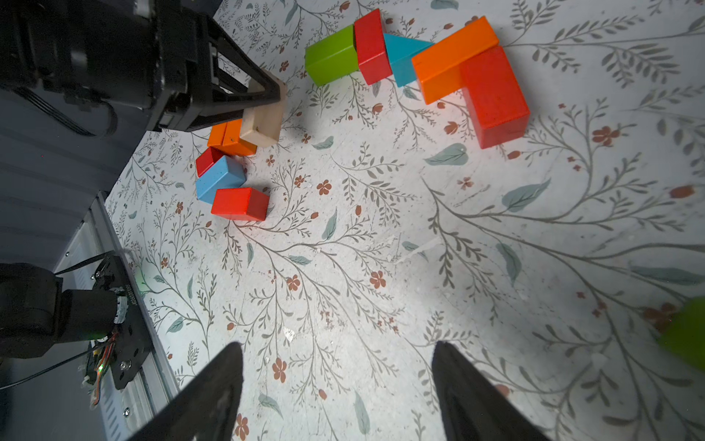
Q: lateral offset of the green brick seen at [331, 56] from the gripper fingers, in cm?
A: The left/right gap between the gripper fingers and the green brick seen at [331, 56] measures 1.3 cm left.
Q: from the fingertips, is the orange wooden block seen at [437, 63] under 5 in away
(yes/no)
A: No.
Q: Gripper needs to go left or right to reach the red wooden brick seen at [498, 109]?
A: Relative to the gripper, the red wooden brick seen at [498, 109] is on the right.
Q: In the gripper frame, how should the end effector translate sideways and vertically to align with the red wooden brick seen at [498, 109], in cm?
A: The in-plane displacement from the gripper axis to the red wooden brick seen at [498, 109] amounts to 10.8 cm right and 7.3 cm up.
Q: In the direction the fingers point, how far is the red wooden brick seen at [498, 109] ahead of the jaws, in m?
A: The approach depth from the fingertips to the red wooden brick seen at [498, 109] is about 0.124 m.
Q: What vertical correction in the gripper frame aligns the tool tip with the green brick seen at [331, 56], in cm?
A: In gripper coordinates, the vertical correction needed to align with the green brick seen at [331, 56] is 11.3 cm up.
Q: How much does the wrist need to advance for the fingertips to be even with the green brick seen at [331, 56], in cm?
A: The forward distance from the fingertips along the tool axis to the green brick seen at [331, 56] is 24.5 cm.
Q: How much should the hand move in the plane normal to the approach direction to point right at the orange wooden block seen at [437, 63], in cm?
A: To center the orange wooden block seen at [437, 63] on the tool axis, the gripper moves 7.7 cm right and 10.2 cm up.
